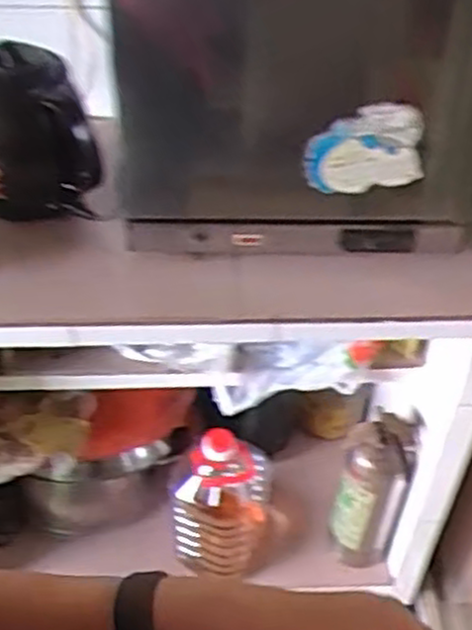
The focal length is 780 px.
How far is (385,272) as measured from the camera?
96.4cm

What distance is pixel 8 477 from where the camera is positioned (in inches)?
46.76

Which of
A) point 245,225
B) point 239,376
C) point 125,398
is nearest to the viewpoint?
point 245,225

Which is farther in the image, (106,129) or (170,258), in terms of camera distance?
(106,129)

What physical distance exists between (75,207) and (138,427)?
1.490 ft

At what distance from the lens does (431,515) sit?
4.171 feet

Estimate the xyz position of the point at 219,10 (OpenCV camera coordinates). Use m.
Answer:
(-0.024, -0.438, 1.132)

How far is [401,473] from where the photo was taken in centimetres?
122.3

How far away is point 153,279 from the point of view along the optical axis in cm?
96.6

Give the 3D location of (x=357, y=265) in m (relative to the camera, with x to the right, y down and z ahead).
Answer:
(0.151, -0.061, 0.967)

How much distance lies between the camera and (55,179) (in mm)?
969

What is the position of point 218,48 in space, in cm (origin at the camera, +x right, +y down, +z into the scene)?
(-2.7, -41.3, 122.2)

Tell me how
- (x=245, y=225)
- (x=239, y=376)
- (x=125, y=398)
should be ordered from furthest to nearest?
1. (x=125, y=398)
2. (x=239, y=376)
3. (x=245, y=225)

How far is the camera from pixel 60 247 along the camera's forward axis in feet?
3.184

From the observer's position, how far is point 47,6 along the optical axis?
1.032 m

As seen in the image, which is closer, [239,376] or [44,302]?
[44,302]

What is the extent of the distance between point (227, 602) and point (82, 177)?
2.151 feet

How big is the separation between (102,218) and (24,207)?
0.102m

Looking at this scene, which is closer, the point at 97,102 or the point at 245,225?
the point at 245,225

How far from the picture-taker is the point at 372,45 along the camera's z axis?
4.371 ft

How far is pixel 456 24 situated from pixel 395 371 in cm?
49.6

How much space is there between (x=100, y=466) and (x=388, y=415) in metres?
0.521

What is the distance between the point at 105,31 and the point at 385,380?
63.8cm
